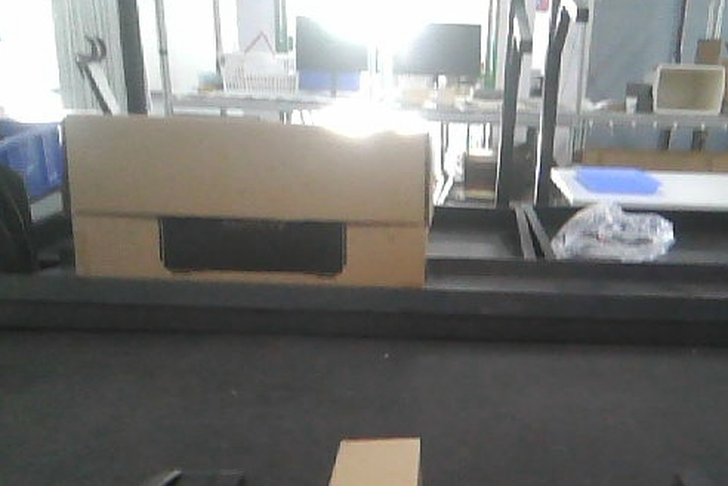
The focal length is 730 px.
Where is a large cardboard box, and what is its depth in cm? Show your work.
Position in the image: (249, 205)
Edges: (70, 198), (430, 203)
Span in pixels = sqrt((430 - 70)^2 + (203 - 198)^2) = 360 px
Physical span ≈ 47.4 cm
Depth = focal length * physical span / span in pixels = 730 * 47.4 / 360 = 96.1 cm
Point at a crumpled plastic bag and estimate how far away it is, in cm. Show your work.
Position in the image: (616, 231)
Edges: (560, 228), (674, 233)
Span in pixels = sqrt((674 - 560)^2 + (233 - 228)^2) = 114 px
Physical span ≈ 27.2 cm
Depth = focal length * physical span / span in pixels = 730 * 27.2 / 114 = 174.2 cm
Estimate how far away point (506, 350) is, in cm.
102.1
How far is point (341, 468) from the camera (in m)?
0.464
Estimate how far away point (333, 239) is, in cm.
101.8
